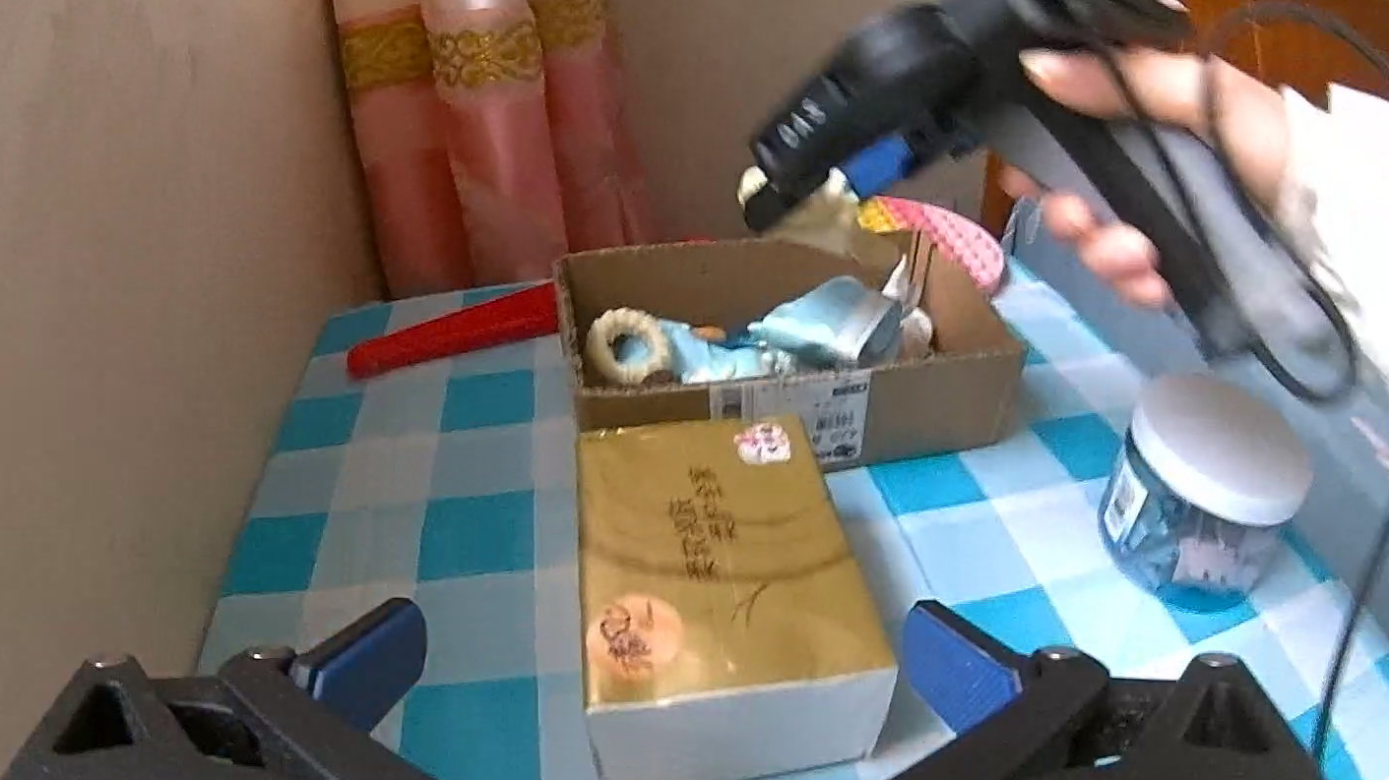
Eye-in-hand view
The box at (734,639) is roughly 9.0 cm across.
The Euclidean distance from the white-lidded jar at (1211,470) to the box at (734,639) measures 21.1 cm.
